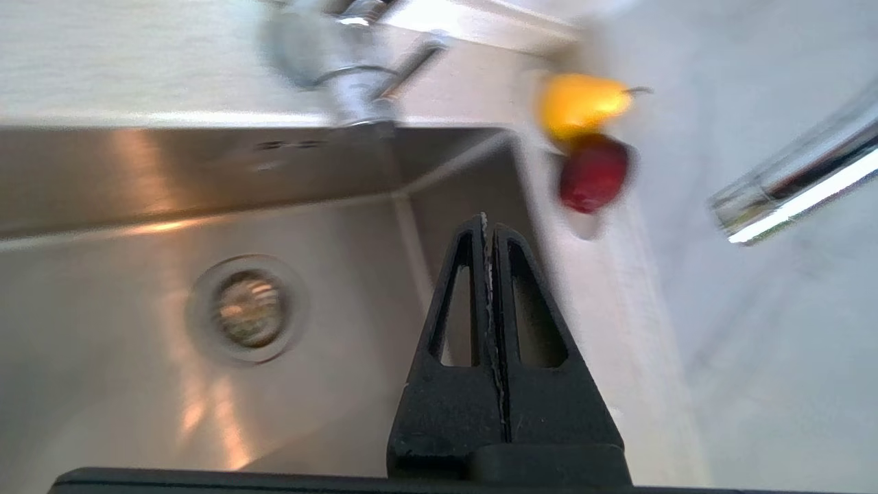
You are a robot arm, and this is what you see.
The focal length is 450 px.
Operator: i wonder if the drain strainer at (245, 309) is wider than 5 cm
A. No B. Yes
Robot: B
Operator: Compare the depth of the drain strainer at (245, 309) and the chrome tap at (330, 49). Which is farther?
A. the chrome tap B. the drain strainer
Robot: B
